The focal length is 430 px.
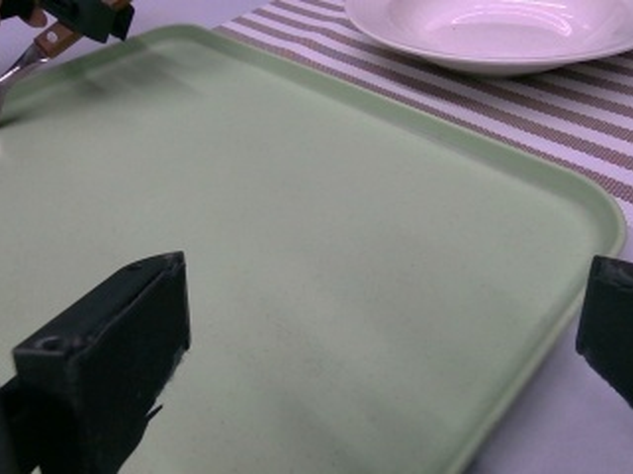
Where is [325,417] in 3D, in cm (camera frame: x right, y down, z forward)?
(0.3, 5.8, 13.7)

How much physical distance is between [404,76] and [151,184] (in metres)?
0.176

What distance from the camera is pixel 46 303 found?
0.618 feet

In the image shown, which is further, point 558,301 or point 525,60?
point 525,60

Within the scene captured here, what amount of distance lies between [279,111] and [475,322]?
18.0cm

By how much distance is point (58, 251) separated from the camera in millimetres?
210

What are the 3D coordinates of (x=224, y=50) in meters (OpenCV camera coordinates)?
(-0.071, -0.146, 0.339)

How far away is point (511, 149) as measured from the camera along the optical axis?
199 mm

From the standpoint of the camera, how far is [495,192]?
195 mm

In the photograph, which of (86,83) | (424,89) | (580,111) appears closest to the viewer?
(580,111)

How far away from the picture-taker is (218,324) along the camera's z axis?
168 millimetres

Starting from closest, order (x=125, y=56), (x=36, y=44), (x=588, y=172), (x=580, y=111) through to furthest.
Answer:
1. (x=588, y=172)
2. (x=580, y=111)
3. (x=36, y=44)
4. (x=125, y=56)

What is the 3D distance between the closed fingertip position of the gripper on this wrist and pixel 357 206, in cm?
9.3

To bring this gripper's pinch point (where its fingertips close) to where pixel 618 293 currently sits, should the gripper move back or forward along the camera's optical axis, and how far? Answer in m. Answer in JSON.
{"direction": "back", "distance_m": 0.040}

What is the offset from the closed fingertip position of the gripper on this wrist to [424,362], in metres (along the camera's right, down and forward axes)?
(0.022, 0.036, 0.033)

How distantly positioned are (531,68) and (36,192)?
282 mm

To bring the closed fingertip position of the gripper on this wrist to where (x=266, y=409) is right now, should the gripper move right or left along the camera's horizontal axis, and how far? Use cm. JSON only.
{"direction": "left", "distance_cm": 3.1}

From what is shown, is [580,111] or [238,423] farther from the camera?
[580,111]

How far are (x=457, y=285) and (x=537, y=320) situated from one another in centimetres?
3.0

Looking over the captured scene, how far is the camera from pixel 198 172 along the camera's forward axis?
238 mm

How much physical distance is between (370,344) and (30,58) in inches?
11.98

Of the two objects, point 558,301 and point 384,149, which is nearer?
point 558,301

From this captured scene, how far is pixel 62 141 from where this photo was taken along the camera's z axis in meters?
0.281

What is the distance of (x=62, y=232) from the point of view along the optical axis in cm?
22.0

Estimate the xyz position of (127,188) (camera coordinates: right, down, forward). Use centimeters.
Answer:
(-10.2, -2.6, 23.7)

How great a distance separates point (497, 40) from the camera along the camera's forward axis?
293mm

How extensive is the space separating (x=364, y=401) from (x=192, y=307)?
7.9cm
